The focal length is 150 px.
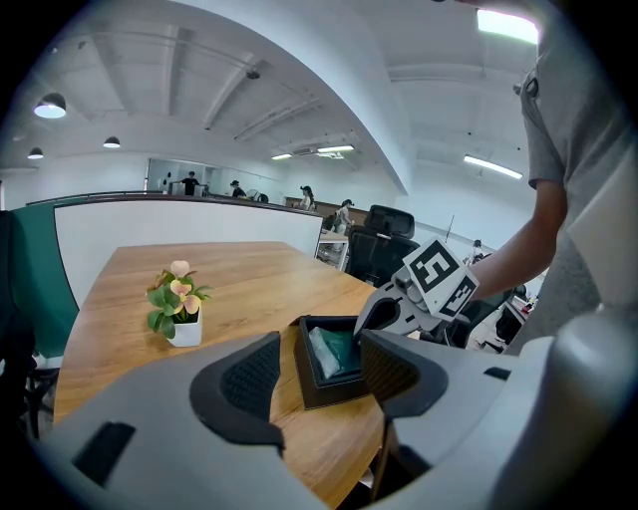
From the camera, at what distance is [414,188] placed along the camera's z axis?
3.51 m

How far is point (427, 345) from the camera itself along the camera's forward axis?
0.218 ft

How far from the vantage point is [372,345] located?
0.09m

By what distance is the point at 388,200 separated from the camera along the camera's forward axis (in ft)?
13.10

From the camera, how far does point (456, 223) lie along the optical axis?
10.171ft

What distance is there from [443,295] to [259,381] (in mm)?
189

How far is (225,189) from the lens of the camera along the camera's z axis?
4448 millimetres

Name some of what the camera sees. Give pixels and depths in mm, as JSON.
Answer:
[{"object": "box", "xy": [311, 378], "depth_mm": 164}]

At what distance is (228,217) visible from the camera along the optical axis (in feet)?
2.59

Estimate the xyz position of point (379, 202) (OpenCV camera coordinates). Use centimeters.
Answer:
(181.7, -156.4, 412.2)

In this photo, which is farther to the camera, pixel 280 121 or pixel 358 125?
pixel 280 121

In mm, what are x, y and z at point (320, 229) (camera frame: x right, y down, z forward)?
(27, -255, 1455)

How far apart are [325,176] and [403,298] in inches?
213.33

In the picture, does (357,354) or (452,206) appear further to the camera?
(452,206)

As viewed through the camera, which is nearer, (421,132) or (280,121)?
(421,132)

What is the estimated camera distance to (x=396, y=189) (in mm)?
3838

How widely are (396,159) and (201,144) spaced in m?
5.55

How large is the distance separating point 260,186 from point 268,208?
5.19m
